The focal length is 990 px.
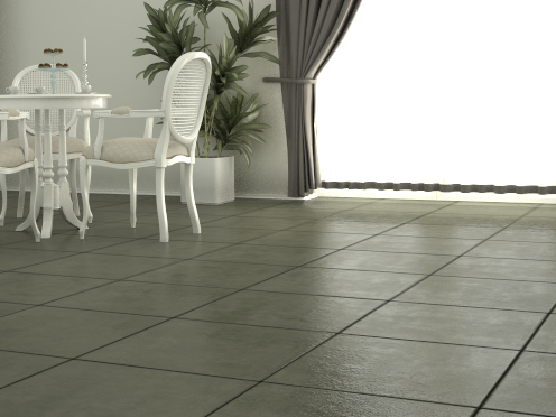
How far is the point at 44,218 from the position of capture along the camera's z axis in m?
5.80

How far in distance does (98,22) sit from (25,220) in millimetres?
2531

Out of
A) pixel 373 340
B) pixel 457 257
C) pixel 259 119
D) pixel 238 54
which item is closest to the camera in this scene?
pixel 373 340

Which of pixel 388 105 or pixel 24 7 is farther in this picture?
pixel 24 7

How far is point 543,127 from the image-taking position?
7018 millimetres

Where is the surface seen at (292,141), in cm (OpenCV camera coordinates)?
(11, -51, 762)

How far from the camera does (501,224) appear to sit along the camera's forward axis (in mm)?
6183

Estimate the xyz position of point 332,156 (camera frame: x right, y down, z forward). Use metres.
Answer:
(0.42, -0.41, 7.68)

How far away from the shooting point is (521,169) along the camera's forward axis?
7.10 m

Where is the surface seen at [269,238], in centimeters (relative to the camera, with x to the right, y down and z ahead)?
(-5, 16, 564)

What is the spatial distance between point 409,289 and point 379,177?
3498 mm

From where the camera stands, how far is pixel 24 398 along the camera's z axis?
259 centimetres

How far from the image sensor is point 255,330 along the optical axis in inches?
133

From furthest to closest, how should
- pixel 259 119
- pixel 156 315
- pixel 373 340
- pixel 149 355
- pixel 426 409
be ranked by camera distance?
1. pixel 259 119
2. pixel 156 315
3. pixel 373 340
4. pixel 149 355
5. pixel 426 409

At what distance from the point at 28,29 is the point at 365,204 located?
3.56m

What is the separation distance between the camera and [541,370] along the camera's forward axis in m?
2.87

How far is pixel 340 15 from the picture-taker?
7.29 metres

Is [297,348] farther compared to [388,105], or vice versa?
[388,105]

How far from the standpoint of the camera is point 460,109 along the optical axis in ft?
24.0

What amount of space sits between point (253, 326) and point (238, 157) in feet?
15.5

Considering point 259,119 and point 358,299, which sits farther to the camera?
point 259,119

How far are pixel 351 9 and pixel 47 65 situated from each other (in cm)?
257

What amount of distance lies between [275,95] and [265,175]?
2.12ft
